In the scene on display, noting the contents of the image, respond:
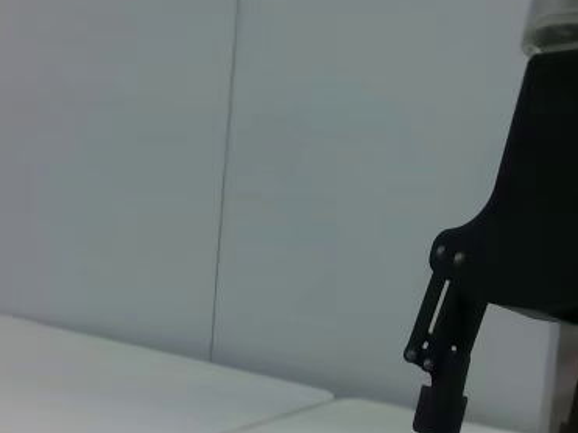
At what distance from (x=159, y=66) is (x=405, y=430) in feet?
1.756

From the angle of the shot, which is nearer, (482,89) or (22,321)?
(482,89)

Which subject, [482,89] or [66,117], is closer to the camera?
[482,89]

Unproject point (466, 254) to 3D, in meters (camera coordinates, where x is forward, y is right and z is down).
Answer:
(0.382, 0.070, 0.015)

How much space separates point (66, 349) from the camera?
1.108 m

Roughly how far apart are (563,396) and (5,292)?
2.422 feet

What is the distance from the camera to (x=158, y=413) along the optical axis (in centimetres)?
86.2

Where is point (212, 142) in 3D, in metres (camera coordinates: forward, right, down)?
(1.113, -0.090, -0.087)

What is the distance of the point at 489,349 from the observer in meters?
0.955

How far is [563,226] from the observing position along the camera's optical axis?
0.358 m

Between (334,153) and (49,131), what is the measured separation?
41.6cm

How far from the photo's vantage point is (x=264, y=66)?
3.540ft

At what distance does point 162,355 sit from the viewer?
1.117 meters

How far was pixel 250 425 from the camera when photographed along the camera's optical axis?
848 mm

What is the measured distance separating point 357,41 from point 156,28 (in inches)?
10.57

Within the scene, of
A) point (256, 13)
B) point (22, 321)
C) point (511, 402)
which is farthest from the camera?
point (22, 321)

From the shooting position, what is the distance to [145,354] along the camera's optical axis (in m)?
1.118

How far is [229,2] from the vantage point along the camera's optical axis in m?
1.099

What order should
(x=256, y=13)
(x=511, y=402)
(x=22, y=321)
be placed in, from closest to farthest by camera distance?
(x=511, y=402) → (x=256, y=13) → (x=22, y=321)

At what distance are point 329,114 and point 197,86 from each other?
17.9 centimetres

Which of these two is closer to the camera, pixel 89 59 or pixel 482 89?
pixel 482 89

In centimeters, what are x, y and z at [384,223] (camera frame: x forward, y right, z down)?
(101.0, 10.0, 0.8)

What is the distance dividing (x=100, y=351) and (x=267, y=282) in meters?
0.220
